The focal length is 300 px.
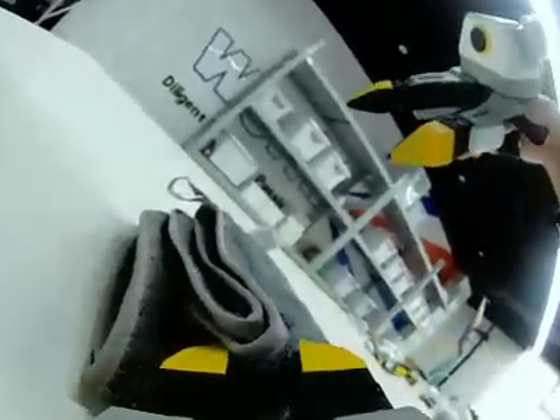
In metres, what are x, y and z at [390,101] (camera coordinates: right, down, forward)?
(0.105, -0.102, 0.253)

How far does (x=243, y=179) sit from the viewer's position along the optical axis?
2558 millimetres

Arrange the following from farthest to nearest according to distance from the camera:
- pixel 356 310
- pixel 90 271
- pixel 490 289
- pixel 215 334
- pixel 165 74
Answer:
pixel 490 289 → pixel 356 310 → pixel 165 74 → pixel 90 271 → pixel 215 334

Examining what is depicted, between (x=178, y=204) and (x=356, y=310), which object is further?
(x=356, y=310)

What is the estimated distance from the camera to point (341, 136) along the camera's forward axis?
112.67 inches

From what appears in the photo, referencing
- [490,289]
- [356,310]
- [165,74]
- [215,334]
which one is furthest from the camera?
[490,289]

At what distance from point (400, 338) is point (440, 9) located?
479.8 cm

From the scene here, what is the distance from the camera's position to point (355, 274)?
4054mm

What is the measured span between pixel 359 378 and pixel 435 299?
5318 millimetres

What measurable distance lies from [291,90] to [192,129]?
3.378ft

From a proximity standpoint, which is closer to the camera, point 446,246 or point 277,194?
point 277,194

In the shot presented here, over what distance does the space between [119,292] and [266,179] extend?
2.903m

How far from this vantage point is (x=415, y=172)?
115.30 inches

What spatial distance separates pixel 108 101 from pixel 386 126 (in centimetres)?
333.2

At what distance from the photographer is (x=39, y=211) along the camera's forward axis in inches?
5.22

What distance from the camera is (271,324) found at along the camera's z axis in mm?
103

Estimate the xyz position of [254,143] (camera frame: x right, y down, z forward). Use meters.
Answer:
(-0.242, -0.658, 2.852)

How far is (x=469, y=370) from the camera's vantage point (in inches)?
171.23

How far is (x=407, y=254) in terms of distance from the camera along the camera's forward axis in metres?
3.980

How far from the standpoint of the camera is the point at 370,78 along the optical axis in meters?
3.074

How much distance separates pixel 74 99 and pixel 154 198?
19.5 cm

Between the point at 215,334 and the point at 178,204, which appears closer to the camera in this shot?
the point at 215,334

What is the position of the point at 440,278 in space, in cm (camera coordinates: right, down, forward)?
(300.0, 125.3, 482.9)
